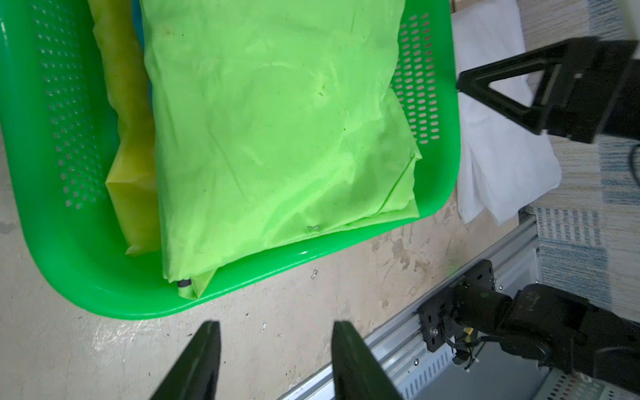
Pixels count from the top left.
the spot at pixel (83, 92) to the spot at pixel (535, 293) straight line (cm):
57.9
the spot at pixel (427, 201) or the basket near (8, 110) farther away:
spot at pixel (427, 201)
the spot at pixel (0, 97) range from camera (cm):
10.4
